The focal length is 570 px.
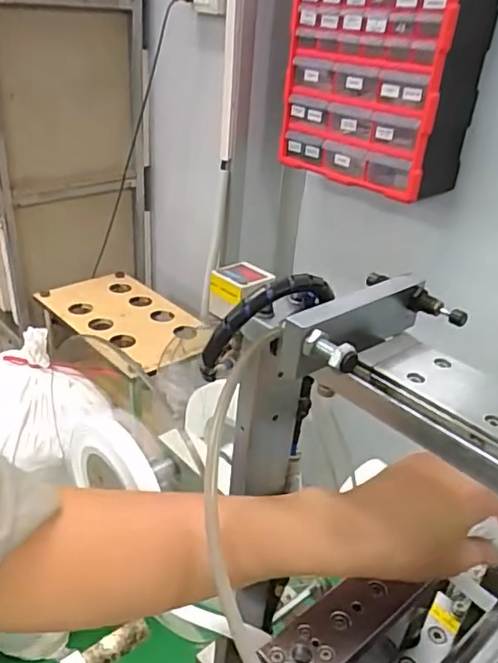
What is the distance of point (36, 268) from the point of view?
1.544 metres

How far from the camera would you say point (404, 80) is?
3.519 ft

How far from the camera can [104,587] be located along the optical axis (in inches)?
11.65

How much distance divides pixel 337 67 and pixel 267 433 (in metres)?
0.926

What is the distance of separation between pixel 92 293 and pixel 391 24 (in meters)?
0.933

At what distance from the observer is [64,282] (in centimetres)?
154.1

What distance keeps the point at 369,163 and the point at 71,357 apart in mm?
801

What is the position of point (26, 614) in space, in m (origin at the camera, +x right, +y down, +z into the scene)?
(-0.117, 0.149, 0.291)

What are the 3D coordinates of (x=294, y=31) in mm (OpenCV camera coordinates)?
(91, -611, 1199)

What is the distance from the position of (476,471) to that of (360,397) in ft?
0.209

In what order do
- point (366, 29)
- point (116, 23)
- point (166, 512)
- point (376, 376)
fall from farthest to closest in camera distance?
point (116, 23), point (366, 29), point (166, 512), point (376, 376)

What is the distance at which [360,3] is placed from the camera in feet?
3.613

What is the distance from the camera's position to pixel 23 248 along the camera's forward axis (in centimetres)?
150.8

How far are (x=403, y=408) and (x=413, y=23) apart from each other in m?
0.996

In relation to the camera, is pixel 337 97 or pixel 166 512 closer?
pixel 166 512

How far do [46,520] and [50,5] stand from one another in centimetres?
142.8

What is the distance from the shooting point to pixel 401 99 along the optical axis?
109.2 cm

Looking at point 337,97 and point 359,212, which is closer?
point 337,97

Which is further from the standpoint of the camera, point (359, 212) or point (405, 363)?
point (359, 212)

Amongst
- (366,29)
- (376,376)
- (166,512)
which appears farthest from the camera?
(366,29)

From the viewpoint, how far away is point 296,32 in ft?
3.952

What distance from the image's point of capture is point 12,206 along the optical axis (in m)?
1.432

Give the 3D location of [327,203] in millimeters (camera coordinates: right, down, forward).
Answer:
(203, -332, 1510)
